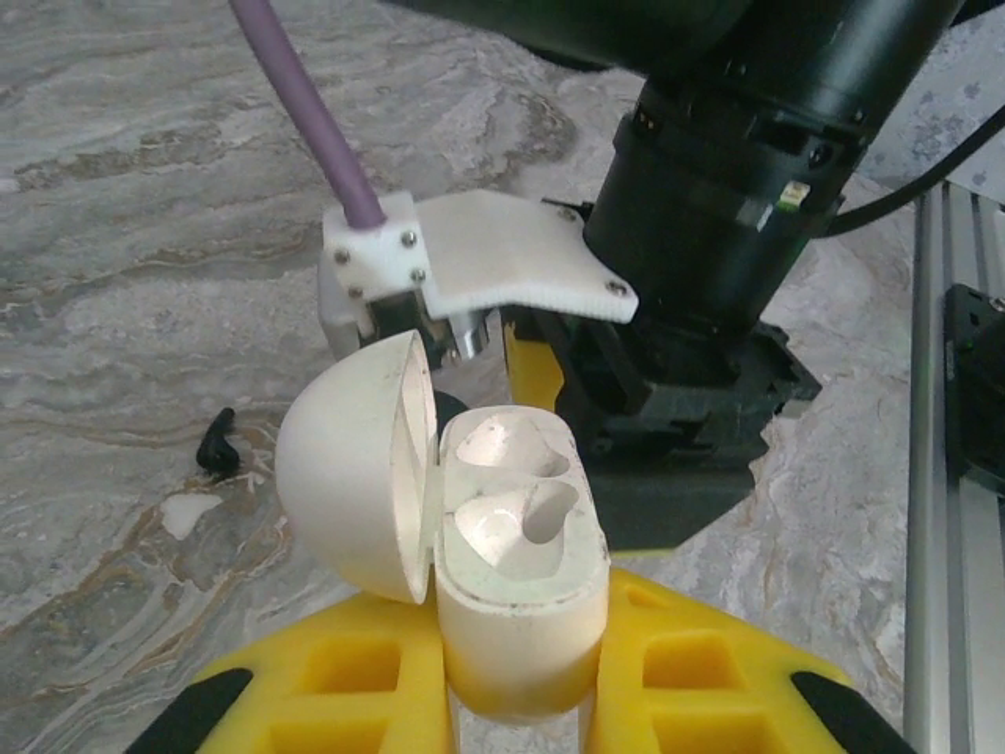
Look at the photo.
Compute the real length of the lid. Give it in millimeters. Leave out the unit.
Answer: 29
Find the true width of the lid. Give it in millimeters. Leave out the unit.
Answer: 19
